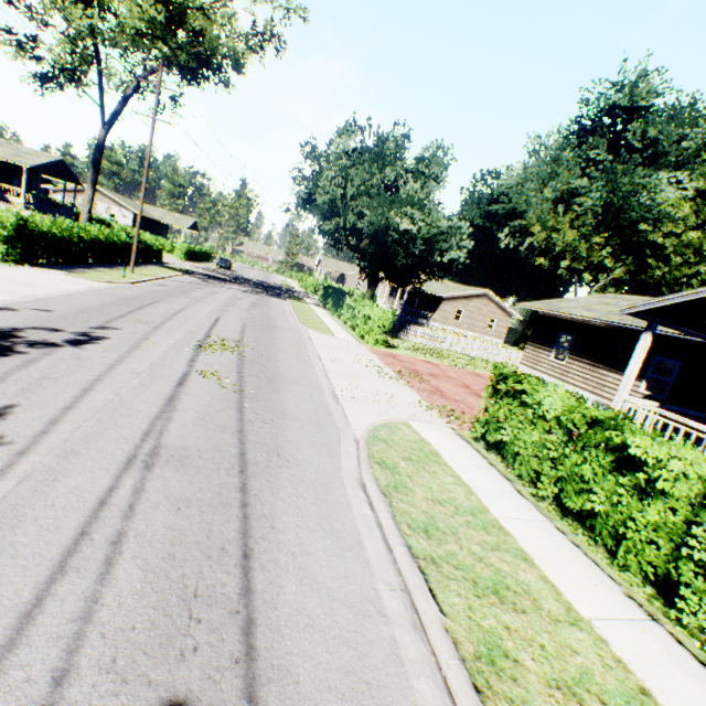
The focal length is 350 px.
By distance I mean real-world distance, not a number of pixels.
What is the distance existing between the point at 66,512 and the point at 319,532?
9.14ft

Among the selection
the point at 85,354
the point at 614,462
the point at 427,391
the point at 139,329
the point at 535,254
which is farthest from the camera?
the point at 535,254

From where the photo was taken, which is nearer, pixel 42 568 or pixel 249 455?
pixel 42 568

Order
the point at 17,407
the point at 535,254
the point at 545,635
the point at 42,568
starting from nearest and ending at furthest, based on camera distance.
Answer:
the point at 42,568
the point at 545,635
the point at 17,407
the point at 535,254

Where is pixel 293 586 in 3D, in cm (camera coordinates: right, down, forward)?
(-61, 241, 364)

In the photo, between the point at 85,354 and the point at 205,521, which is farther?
the point at 85,354

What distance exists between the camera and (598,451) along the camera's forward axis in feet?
19.8

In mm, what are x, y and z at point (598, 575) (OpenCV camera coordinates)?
(3493, 3163, 5023)

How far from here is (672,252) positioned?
117 feet

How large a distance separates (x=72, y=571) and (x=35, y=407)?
3.48m

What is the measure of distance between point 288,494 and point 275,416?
2.57 m

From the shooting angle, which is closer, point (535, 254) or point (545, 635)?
point (545, 635)

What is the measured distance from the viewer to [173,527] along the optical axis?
3939 millimetres

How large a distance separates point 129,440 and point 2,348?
172 inches

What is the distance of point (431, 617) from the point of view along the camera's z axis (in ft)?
11.8

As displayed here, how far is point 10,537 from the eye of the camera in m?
3.32

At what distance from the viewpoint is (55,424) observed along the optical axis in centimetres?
518

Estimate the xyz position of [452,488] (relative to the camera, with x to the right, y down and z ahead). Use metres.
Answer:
(1.79, 2.42, 6.33)

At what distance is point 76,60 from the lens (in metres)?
22.1

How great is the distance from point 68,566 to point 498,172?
63092 millimetres

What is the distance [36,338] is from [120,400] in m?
3.71

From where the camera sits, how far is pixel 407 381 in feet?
45.0

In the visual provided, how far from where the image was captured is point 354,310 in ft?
79.7
